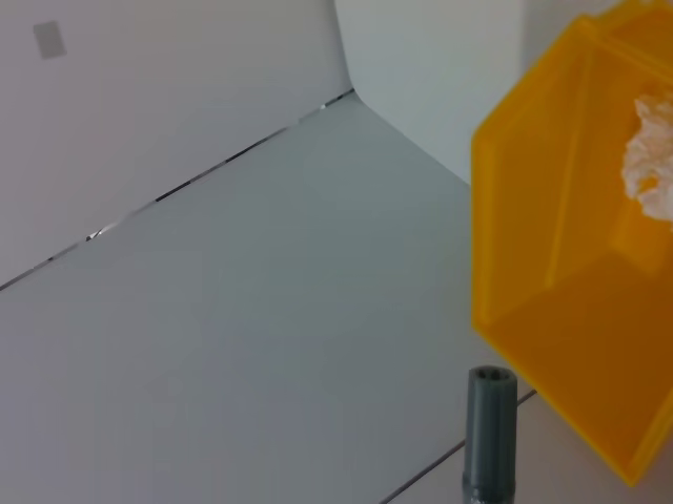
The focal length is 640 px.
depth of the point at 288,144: 28.1 in
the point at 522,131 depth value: 12.4 in
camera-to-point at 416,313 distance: 21.1 in
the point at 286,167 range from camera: 27.1 in
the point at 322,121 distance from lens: 28.6 in
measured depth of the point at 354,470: 18.2 in
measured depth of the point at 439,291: 21.5 in
